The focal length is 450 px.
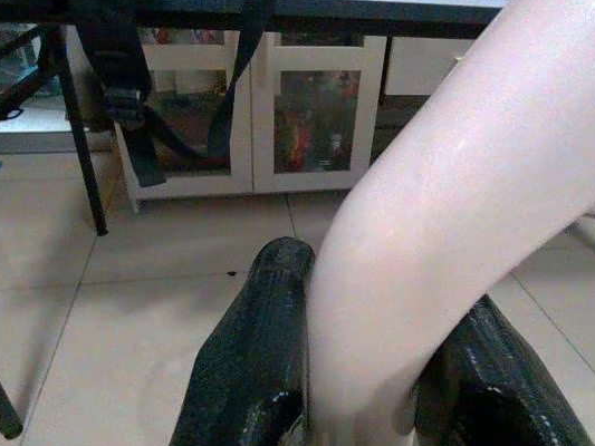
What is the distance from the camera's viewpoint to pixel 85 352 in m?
0.874

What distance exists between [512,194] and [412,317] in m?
0.021

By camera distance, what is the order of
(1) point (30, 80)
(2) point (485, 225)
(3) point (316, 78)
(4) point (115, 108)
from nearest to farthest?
(2) point (485, 225)
(4) point (115, 108)
(1) point (30, 80)
(3) point (316, 78)

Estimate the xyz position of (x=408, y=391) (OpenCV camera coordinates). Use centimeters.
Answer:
(1.7, 2.6, 6.8)

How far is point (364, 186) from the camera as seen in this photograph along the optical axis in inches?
2.56

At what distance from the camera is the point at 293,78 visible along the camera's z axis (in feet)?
3.816

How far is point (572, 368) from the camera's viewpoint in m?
0.858

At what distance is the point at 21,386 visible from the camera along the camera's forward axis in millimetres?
818

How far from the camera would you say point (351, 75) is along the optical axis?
1182mm

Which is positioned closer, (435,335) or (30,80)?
(435,335)

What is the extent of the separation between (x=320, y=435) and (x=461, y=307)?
3.2 centimetres

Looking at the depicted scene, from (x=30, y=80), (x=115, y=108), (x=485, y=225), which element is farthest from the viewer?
(x=30, y=80)

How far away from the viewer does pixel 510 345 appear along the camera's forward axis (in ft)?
0.198

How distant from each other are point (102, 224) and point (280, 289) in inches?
47.67

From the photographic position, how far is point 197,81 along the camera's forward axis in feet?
3.812

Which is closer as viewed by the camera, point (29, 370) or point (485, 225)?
point (485, 225)

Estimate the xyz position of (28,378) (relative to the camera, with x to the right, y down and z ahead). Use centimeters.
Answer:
(-49.7, 28.7, 83.2)

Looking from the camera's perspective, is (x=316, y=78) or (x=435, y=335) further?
(x=316, y=78)

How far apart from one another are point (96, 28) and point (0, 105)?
0.525 metres

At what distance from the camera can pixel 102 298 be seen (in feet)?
3.238

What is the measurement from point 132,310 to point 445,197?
995 millimetres

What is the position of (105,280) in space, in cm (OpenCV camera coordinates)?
(-44.3, 13.3, 103.2)
